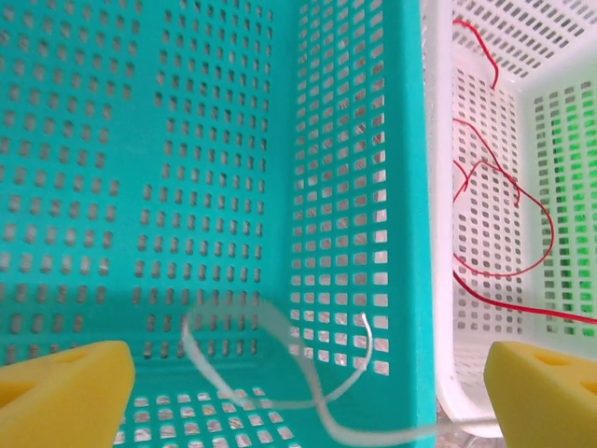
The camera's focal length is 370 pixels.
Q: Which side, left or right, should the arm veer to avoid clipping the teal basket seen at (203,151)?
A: right
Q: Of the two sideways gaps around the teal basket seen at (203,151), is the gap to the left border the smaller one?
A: yes
